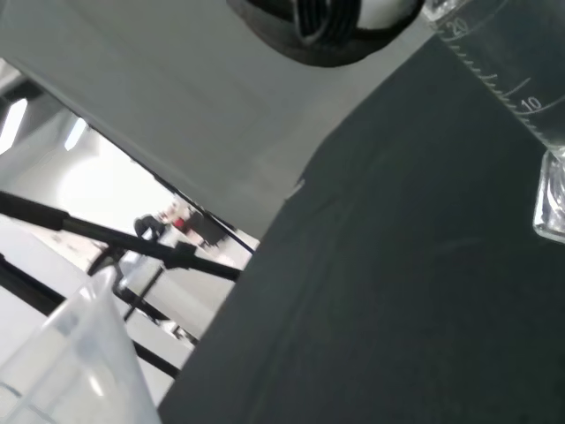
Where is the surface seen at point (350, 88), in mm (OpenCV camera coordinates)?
(146, -278, 1205)

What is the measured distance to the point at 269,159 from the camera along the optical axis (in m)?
1.408

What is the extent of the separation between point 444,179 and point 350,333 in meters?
0.121

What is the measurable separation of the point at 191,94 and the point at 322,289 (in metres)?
1.061

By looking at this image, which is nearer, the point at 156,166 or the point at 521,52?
the point at 521,52

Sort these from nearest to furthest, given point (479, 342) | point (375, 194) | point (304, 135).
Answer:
point (479, 342) → point (375, 194) → point (304, 135)

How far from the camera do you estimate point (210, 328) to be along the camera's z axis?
23.81 inches

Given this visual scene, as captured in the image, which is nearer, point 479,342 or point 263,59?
point 479,342

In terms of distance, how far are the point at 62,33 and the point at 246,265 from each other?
3.400 feet

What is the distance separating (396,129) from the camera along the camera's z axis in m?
0.544

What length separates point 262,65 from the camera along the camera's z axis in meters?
1.203

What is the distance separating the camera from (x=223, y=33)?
46.33 inches

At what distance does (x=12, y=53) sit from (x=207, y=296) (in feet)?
3.734

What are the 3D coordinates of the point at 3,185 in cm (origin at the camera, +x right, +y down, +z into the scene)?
(-257.3, -24.8, 497.7)

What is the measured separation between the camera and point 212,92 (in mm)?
1325

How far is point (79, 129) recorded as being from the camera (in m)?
5.151

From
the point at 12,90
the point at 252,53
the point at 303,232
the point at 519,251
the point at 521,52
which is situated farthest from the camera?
the point at 12,90

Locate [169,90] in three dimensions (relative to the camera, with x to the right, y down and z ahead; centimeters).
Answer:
(-29.6, -31.4, 138.5)

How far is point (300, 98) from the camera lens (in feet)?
4.034

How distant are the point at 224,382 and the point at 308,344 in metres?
0.118

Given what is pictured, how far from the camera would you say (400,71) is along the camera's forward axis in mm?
744

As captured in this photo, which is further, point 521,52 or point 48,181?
point 48,181

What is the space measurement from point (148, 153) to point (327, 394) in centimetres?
141.4
